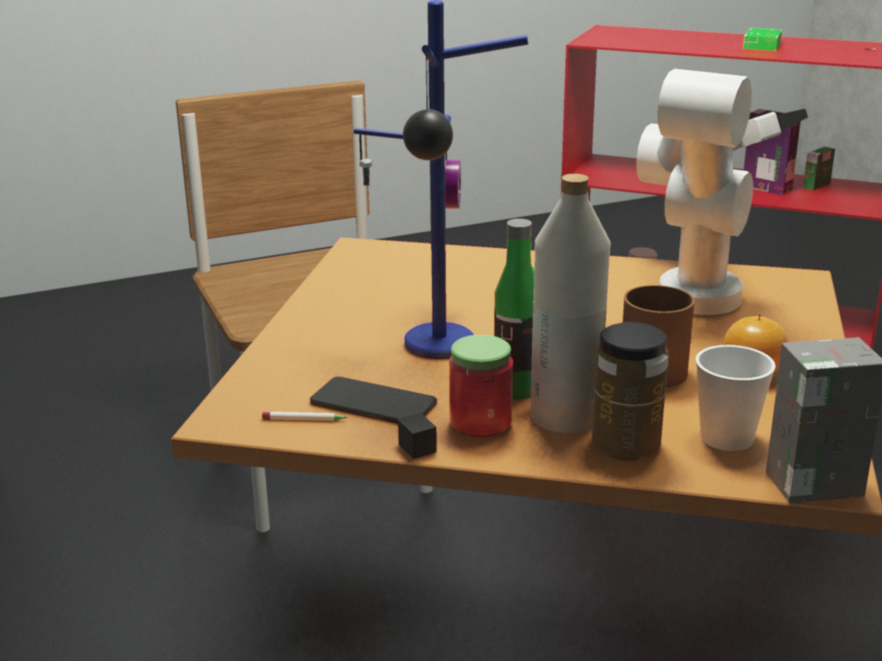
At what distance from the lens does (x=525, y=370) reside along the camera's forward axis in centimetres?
148.1

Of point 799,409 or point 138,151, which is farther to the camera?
point 138,151

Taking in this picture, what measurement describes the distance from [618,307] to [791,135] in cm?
95.8

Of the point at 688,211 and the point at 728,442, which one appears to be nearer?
the point at 728,442

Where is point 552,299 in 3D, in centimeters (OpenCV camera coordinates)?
(13.0, -3.6, 135.1)

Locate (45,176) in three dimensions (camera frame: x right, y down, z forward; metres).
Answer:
(-1.217, -0.474, 3.571)

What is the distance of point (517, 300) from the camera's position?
4.718 feet

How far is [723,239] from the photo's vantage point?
1.704m

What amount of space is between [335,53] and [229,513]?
1.792 m

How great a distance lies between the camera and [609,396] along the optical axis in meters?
1.329

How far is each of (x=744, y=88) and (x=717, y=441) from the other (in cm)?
50.5

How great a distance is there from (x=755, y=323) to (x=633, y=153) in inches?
116.47

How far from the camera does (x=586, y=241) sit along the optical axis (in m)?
1.322

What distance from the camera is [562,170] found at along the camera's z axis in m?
2.629

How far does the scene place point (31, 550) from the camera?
243.8 cm

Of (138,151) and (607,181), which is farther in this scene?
(138,151)

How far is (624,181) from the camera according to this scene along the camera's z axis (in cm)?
264.2
